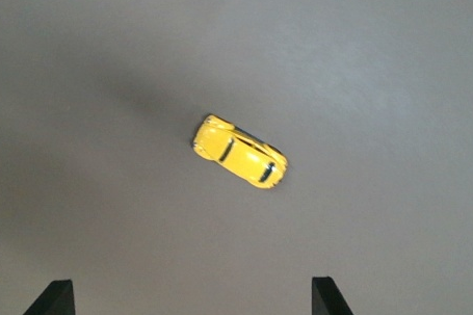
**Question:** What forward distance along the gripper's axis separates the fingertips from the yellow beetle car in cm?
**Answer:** 25.8 cm

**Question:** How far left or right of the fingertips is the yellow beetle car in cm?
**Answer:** Right by 1.4 cm

